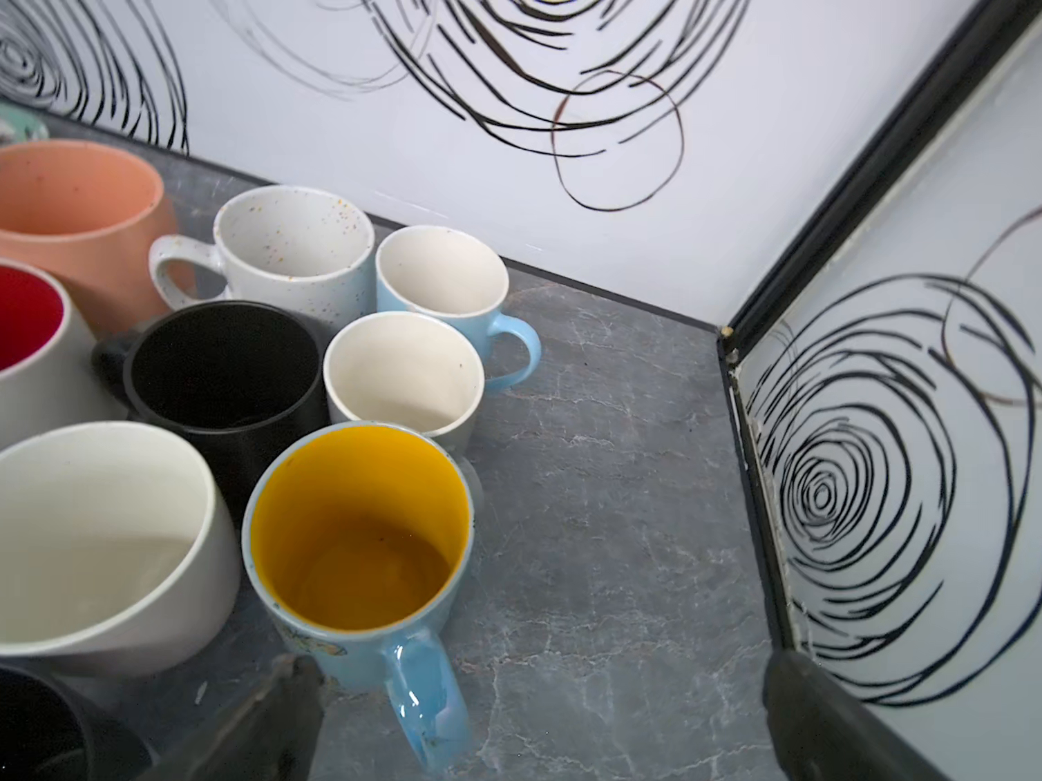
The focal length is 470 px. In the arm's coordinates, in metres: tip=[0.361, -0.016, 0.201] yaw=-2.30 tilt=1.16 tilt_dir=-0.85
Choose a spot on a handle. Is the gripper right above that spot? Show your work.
Handle: pixel (423, 686)
Going straight down, the gripper lands at: (462, 736)
Offset right in the picture ≈ -0.016 m
Offset up in the picture ≈ 0.012 m
Picture right, in the arm's axes = (cos(yaw), sin(yaw)) = (cos(-2.30), sin(-2.30)) = (-0.666, -0.746)
Picture up, in the arm's axes = (-sin(yaw), cos(yaw)) = (0.746, -0.666)
Move = offset right × picture right + offset up × picture up = -0.016 × (-0.666, -0.746) + 0.012 × (0.746, -0.666) = (0.020, 0.004) m
Goal = tip + move = (0.361, -0.016) + (0.020, 0.004) = (0.381, -0.012) m
Length of the move = √(0.020² + 0.004²) = 0.02040 m
Lined up (within 0.02 m)? 0.02040 ≥ 0.02, so no
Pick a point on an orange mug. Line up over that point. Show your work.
Orange mug: pixel (59, 205)
Going straight down, the gripper lands at: (462, 736)
Offset right in the picture ≈ -0.271 m
Offset up in the picture ≈ 0.254 m
Picture right, in the arm's axes = (cos(yaw), sin(yaw)) = (cos(-2.30), sin(-2.30)) = (-0.666, -0.746)
Picture up, in the arm's axes = (-sin(yaw), cos(yaw)) = (0.746, -0.666)
Move = offset right × picture right + offset up × picture up = -0.271 × (-0.666, -0.746) + 0.254 × (0.746, -0.666) = (0.370, 0.033) m
Goal = tip + move = (0.361, -0.016) + (0.370, 0.033) = (0.731, 0.017) m
Length of the move = √(0.370² + 0.033²) = 0.371 m
Lined up to begin with (within 0.02 m)? 0.371 ≥ 0.02, so no
